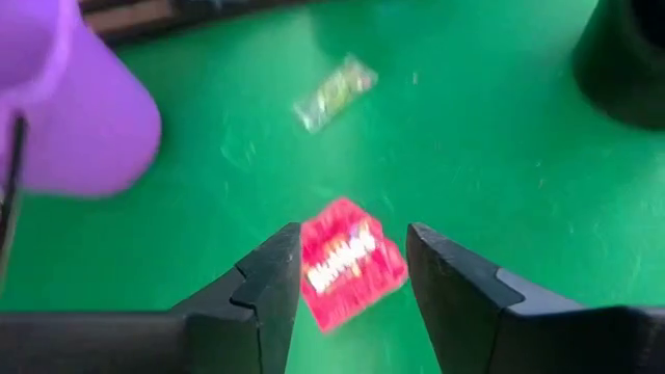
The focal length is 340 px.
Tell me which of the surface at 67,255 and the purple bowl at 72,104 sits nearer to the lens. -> purple bowl at 72,104
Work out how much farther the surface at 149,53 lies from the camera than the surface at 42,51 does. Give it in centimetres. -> 8.0
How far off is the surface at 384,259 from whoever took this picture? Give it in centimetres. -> 24.5
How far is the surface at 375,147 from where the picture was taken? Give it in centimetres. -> 28.2
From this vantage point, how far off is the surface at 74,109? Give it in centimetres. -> 22.1
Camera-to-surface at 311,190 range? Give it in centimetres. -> 28.2
